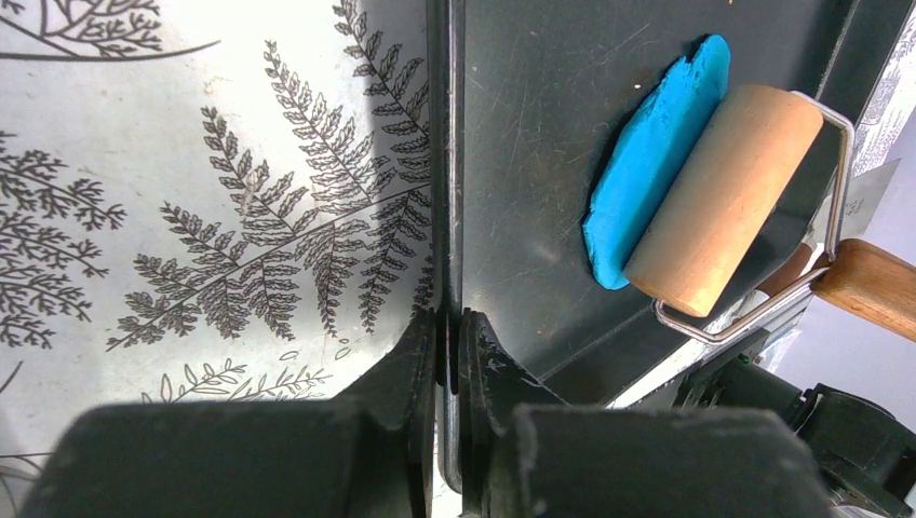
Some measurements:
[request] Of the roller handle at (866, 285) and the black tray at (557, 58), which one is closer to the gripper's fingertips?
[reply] The black tray
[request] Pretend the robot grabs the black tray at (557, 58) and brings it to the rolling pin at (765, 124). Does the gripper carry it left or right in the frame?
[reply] Right
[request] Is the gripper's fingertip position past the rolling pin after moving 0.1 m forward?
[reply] Yes
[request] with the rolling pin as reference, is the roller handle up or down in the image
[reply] Down
